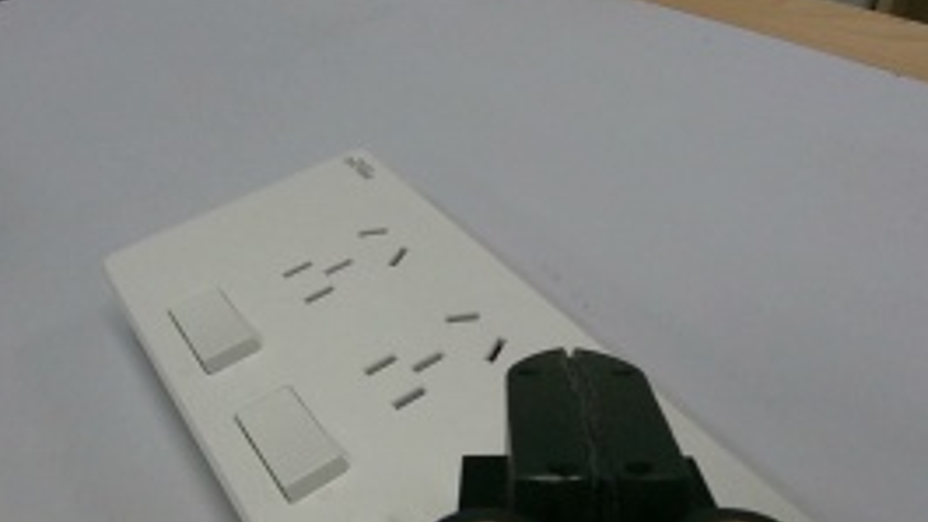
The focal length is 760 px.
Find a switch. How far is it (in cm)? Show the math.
Pixel: (299, 453)
Endpoints: (262, 461), (318, 424)
Span in pixels = √((318 - 262)² + (461 - 424)²) = 67 px
True span ≈ 1.3 cm
Depth = focal length × true span / span in pixels = 760 × 1.3 / 67 = 14.7 cm
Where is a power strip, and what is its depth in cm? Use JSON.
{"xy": [337, 324], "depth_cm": 18.3}
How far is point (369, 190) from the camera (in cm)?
22.0
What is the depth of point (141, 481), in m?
0.19
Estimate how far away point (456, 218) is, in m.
0.25
